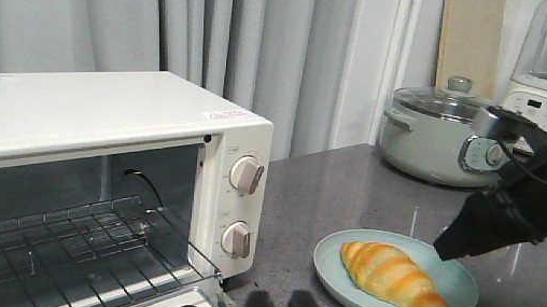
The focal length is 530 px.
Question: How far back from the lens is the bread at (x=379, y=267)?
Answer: 626 mm

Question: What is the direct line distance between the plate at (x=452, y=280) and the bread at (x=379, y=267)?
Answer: 122 mm

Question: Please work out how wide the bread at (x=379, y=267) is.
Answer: 60 mm

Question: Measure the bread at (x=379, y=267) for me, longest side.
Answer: 143 mm

